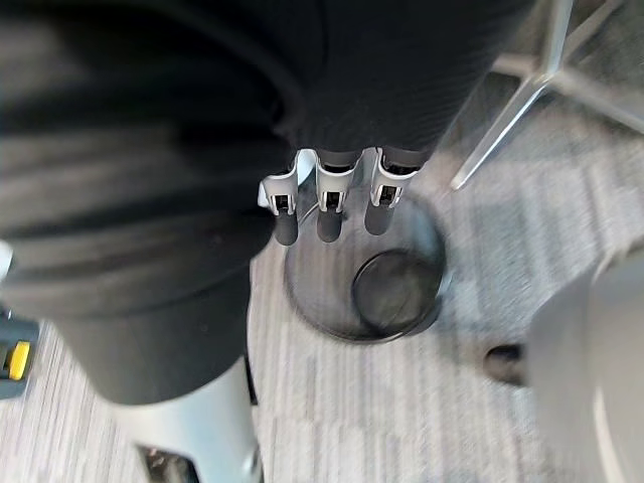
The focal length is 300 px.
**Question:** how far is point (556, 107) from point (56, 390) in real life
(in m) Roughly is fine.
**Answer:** 1.62 metres

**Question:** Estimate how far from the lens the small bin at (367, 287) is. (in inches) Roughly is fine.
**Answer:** 24 inches

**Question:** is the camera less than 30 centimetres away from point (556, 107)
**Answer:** nope

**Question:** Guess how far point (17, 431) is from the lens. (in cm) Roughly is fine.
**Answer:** 112 centimetres

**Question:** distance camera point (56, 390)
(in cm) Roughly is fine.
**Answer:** 105 centimetres

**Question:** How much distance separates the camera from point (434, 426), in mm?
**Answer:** 517 millimetres

